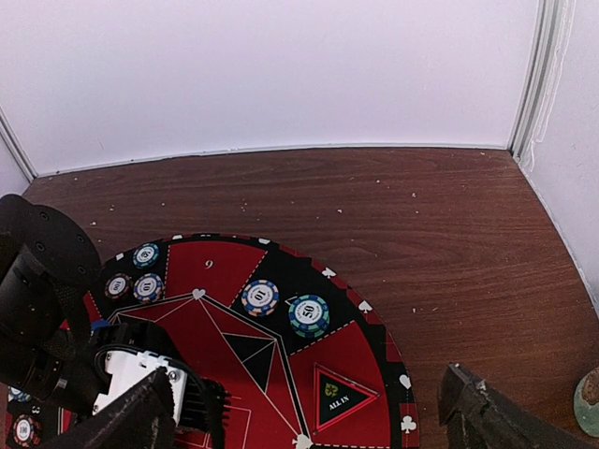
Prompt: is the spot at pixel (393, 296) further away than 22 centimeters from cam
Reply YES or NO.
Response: YES.

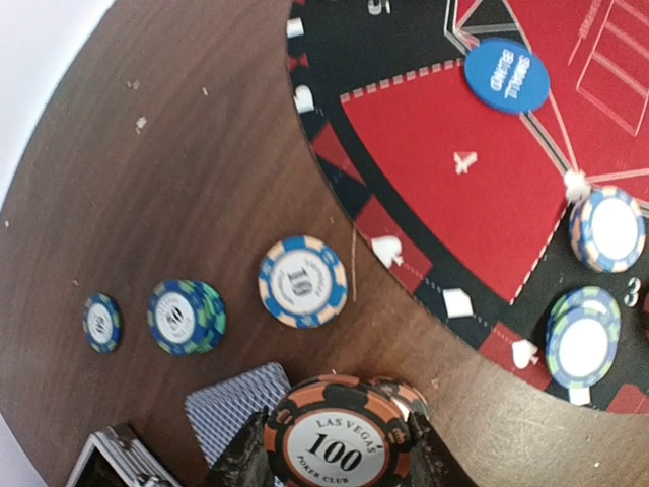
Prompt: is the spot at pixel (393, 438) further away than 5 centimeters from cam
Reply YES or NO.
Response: YES.

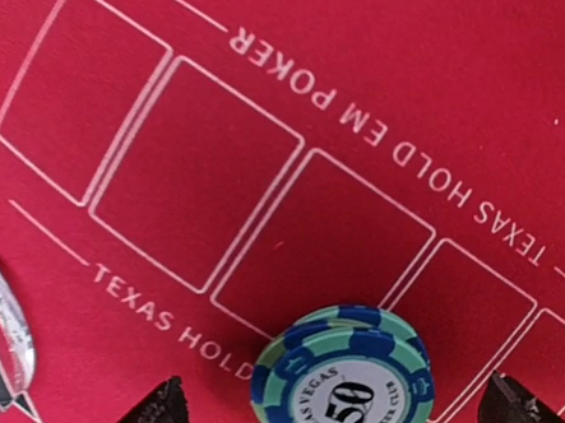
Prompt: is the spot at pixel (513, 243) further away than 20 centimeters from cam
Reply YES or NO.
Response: NO.

